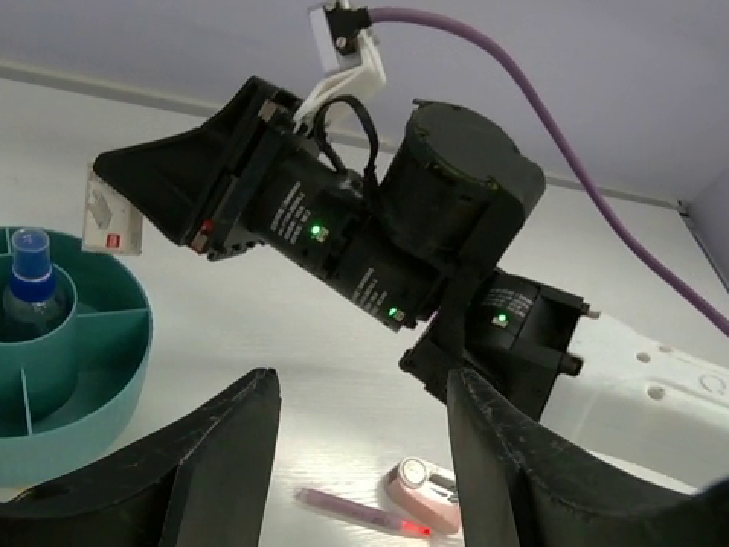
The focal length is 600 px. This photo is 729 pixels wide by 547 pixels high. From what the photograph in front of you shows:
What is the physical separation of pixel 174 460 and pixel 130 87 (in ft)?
2.153

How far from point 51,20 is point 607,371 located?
0.600m

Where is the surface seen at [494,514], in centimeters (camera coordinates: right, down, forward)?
(1.9, 3.6, 8.6)

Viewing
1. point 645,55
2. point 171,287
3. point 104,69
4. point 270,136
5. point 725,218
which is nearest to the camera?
point 270,136

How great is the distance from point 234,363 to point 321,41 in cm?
26.7

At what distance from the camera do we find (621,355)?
29.5 centimetres

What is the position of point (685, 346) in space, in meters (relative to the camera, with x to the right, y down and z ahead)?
(0.399, 0.091, 0.720)

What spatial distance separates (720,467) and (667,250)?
64.6 centimetres

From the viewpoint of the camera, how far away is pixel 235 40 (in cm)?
64.4

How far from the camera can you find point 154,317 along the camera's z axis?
48.2 cm

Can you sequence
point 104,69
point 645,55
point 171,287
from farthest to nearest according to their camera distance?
1. point 645,55
2. point 104,69
3. point 171,287

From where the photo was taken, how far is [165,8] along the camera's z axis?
0.606m

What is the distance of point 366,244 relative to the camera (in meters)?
0.311

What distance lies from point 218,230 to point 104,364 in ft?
0.504

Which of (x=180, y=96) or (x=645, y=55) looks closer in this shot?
(x=180, y=96)

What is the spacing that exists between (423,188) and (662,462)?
181 millimetres

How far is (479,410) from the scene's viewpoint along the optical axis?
0.107 meters

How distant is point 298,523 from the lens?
418mm

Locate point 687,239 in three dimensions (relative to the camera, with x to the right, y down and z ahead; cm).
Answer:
(48.9, -5.1, 88.9)

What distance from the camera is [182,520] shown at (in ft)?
0.255

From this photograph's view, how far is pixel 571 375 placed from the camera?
0.286 metres

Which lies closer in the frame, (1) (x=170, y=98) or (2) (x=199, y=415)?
(2) (x=199, y=415)

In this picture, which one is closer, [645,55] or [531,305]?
[531,305]
